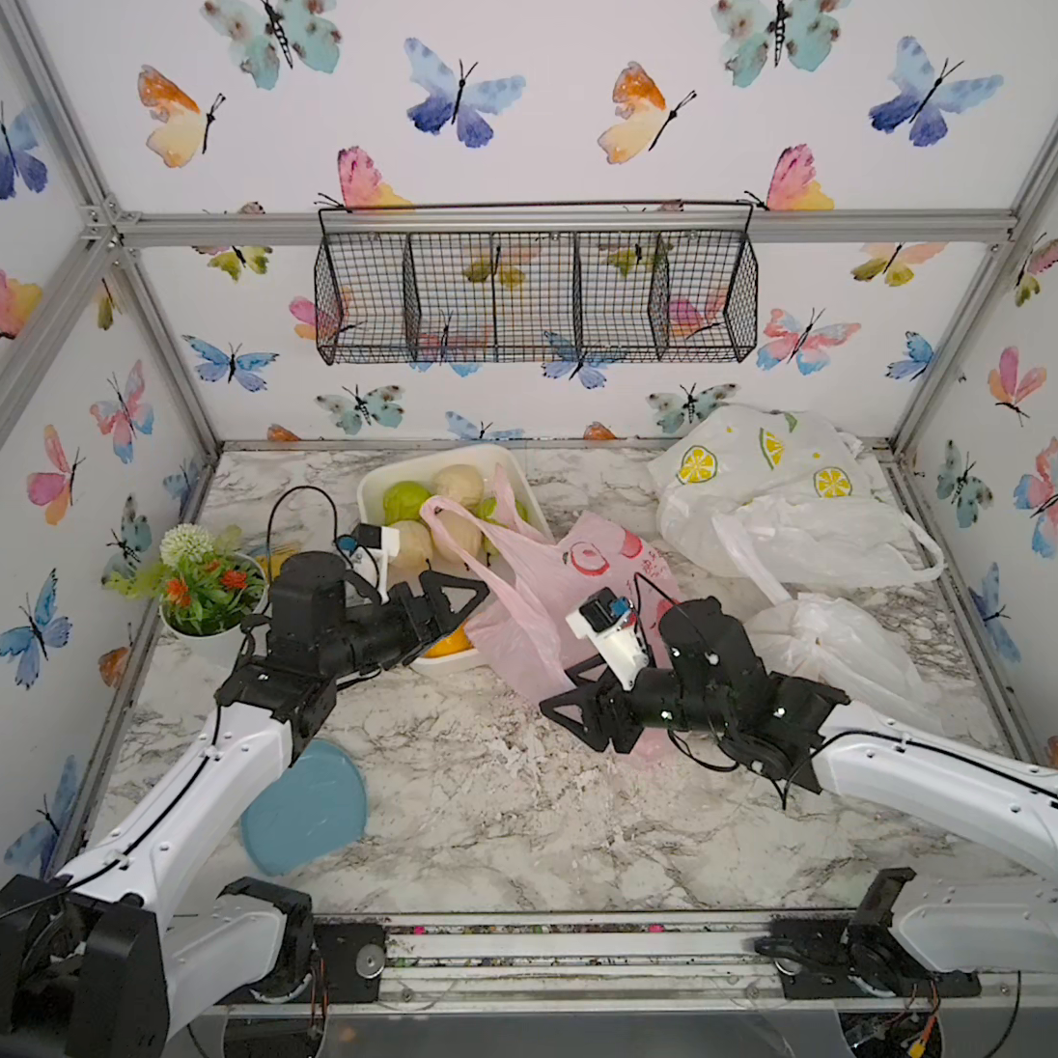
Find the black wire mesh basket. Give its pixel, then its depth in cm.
(681, 281), 99.5 cm
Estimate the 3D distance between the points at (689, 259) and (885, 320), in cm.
33.8
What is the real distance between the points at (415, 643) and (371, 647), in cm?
4.2
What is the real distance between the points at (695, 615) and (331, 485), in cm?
73.4
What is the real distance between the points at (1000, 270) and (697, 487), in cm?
49.8
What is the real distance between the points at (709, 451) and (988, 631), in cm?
48.0
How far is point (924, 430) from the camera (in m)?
1.216
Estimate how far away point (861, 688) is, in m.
0.793
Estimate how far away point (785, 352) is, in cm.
114.1
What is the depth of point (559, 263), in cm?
97.1
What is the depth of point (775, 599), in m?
0.881
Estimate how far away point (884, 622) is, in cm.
101.8
